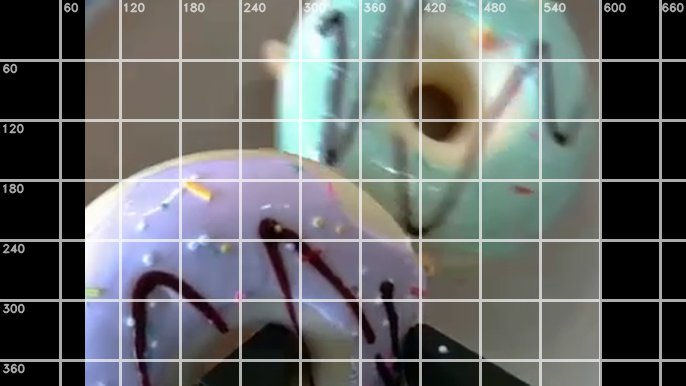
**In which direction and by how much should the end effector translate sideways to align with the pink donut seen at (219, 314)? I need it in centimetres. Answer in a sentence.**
Measured sideways from the fingers, the position of the pink donut seen at (219, 314) is 2.7 centimeters to the left.

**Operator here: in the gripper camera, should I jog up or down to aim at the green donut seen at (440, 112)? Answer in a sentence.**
To line up on the green donut seen at (440, 112), the camera view shows the gripper should go up.

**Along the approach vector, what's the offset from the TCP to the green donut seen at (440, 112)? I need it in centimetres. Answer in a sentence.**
Looking down the gripper's axis, the fingertips are behind the green donut seen at (440, 112) by 4.1 centimeters.

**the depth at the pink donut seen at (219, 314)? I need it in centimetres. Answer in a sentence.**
The pink donut seen at (219, 314) has a depth from the camera of 9.1 centimeters.

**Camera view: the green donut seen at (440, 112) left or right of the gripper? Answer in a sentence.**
Compared with the jaws, the green donut seen at (440, 112) is off to the right.

